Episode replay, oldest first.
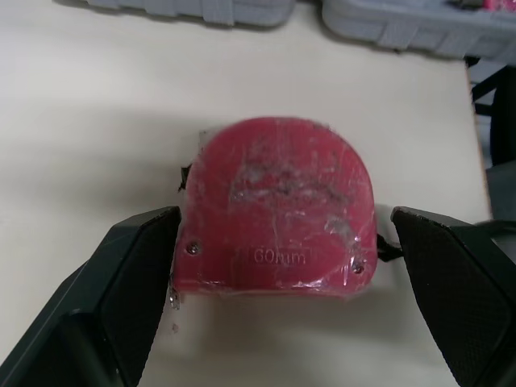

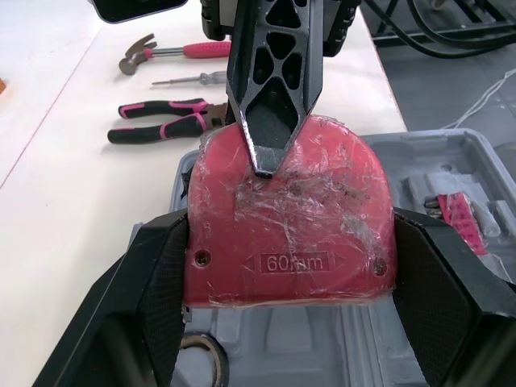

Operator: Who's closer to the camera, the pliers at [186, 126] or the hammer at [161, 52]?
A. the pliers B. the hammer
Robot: A.
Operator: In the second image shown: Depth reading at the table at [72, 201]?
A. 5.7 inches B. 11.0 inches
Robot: B.
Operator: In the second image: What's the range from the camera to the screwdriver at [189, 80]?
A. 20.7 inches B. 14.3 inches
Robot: B.
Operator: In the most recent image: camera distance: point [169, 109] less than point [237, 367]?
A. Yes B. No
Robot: B.
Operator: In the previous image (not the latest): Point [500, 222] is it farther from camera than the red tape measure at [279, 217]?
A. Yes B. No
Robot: A.
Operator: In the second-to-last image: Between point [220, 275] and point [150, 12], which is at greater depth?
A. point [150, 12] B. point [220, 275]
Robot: A.
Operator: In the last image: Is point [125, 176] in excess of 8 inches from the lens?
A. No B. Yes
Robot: B.
